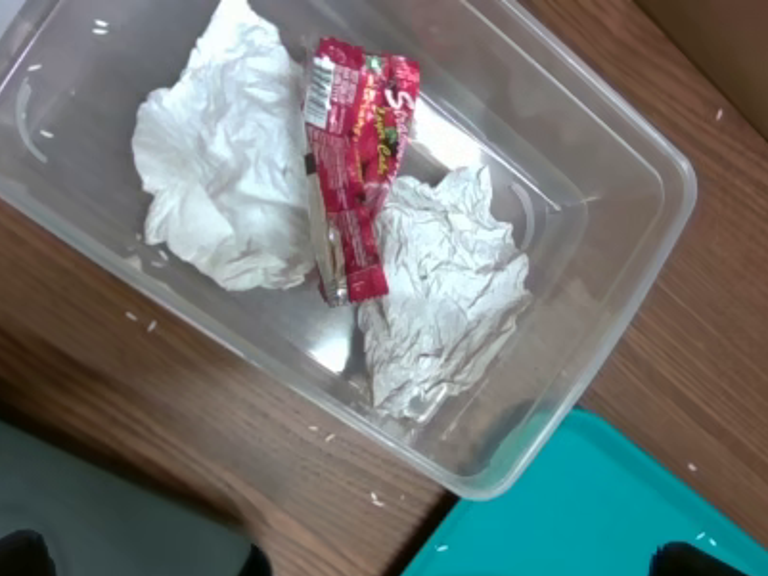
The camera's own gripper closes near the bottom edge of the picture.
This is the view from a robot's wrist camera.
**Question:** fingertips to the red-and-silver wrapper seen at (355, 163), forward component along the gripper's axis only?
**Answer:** approx. 26.5 centimeters

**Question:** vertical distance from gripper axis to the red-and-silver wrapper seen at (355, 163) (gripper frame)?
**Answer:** up by 1.5 centimeters

